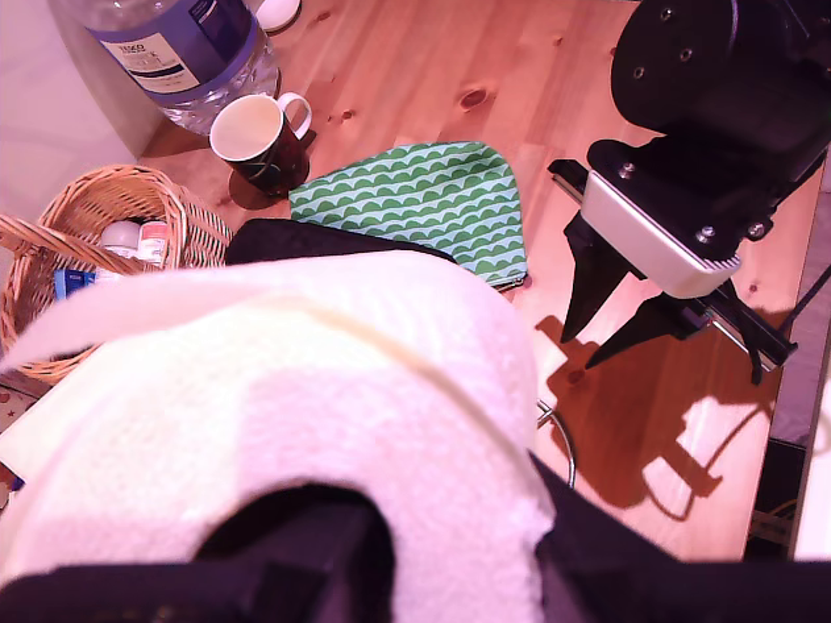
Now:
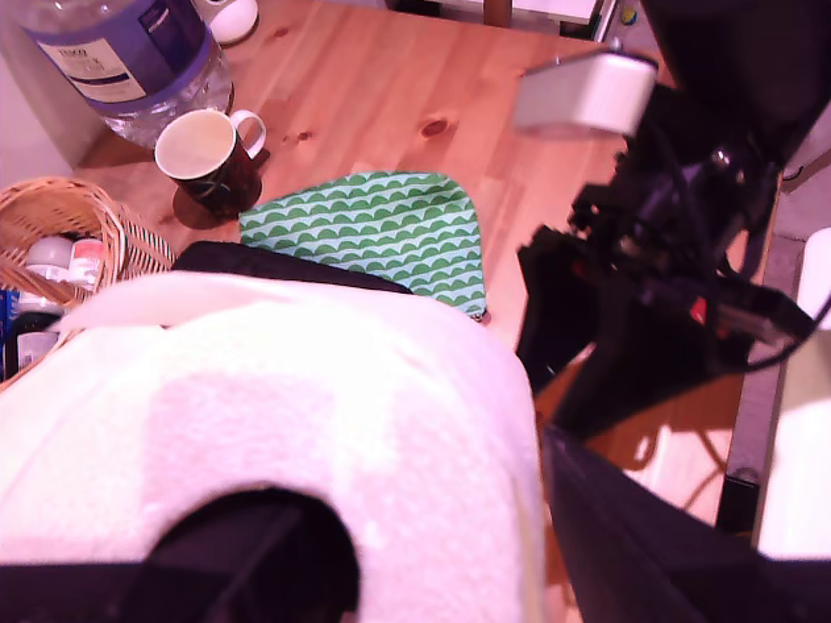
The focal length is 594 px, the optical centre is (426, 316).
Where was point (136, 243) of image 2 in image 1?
[196, 222]
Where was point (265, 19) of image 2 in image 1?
[308, 3]
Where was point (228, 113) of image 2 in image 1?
[276, 97]
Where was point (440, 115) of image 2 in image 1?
[479, 85]
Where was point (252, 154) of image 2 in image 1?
[299, 135]
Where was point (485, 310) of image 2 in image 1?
[526, 273]
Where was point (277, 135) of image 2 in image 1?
[322, 115]
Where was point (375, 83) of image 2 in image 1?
[415, 59]
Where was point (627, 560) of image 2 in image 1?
on the gripper
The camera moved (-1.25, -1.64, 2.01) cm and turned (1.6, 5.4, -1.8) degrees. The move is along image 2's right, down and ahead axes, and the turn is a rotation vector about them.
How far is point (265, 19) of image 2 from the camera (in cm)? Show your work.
Same point in image 1: (308, 3)
Lens distortion: small
Without the rotation = (308, 3) rotated by (-1.6, -5.4, 1.8) degrees = (261, 13)
Disparity in y = 13 - 19 = -6 px, too small to triangulate
Estimated depth ~ 75.3 cm
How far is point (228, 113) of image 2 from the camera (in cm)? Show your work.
Same point in image 1: (276, 97)
Lens distortion: small
Without the rotation = (276, 97) rotated by (-1.6, -5.4, 1.8) degrees = (224, 104)
Disparity in y = 104 - 113 = -9 px, too small to triangulate
Estimated depth ~ 69.4 cm
